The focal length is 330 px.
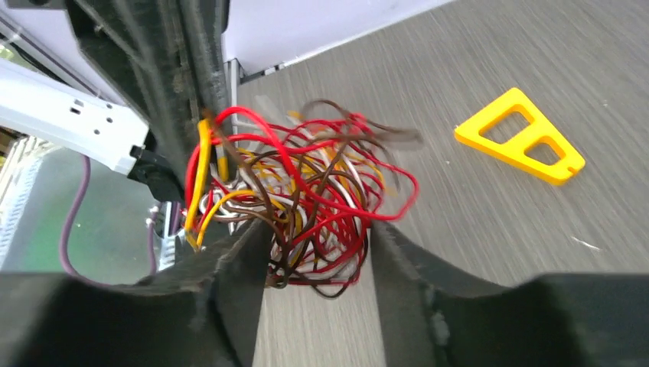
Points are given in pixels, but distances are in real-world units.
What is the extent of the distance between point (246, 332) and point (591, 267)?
347 millimetres

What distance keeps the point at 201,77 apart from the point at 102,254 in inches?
21.17

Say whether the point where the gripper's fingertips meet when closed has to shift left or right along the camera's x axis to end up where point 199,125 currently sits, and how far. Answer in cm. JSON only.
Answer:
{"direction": "left", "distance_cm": 3.6}

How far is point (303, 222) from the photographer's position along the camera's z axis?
137 mm

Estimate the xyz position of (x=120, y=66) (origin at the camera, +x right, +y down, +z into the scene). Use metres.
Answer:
(-0.076, -0.043, 0.120)

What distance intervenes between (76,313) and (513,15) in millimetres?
608

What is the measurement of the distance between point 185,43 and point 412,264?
0.294ft

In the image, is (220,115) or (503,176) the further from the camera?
(503,176)

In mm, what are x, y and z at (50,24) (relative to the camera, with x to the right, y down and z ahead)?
(-459, -268, 546)

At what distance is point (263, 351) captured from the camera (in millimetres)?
368

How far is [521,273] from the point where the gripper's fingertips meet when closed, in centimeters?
27.3

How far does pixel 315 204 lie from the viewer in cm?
12.9

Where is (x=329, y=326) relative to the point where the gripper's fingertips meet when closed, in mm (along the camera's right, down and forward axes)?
(6, 138, 209)

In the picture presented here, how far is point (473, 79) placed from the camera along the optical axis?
1.493 feet

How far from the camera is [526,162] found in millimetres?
361

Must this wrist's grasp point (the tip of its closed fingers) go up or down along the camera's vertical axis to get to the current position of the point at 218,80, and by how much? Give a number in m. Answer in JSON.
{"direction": "up", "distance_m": 0.049}

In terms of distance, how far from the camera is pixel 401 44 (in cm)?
53.2

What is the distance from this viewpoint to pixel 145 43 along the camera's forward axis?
0.092m

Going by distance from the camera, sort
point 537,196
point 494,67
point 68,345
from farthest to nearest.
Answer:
point 494,67, point 537,196, point 68,345

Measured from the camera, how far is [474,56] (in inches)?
18.63

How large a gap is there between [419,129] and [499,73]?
5.28 inches

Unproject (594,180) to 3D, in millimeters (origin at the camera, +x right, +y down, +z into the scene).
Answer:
(282, -4, 345)

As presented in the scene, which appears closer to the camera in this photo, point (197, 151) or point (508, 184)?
point (197, 151)

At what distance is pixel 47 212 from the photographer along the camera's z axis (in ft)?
2.000

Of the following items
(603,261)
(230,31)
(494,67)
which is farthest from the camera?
(230,31)

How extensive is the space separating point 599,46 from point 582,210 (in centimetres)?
23.8
